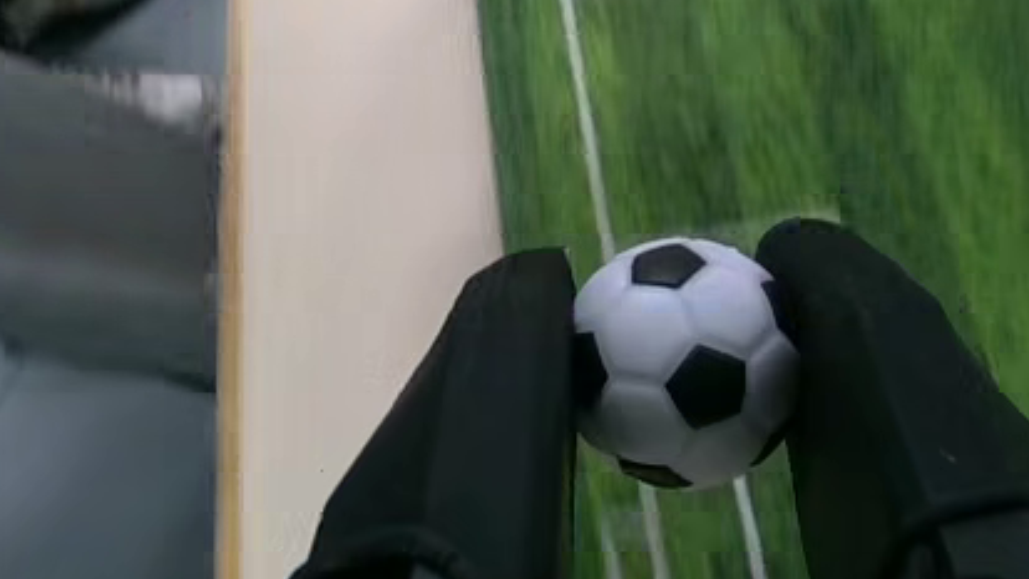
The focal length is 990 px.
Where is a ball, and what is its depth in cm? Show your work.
Position in the image: (682, 349)
Edges: (686, 239), (686, 485)
Apparent size = 485 − 239 = 246 px
Real size ≈ 2.2 cm
Depth = focal length × real size ÷ apparent size = 990 × 2.2 ÷ 246 = 8.9 cm
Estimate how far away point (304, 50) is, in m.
0.16
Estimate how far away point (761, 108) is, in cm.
14.6
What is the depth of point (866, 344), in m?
0.07
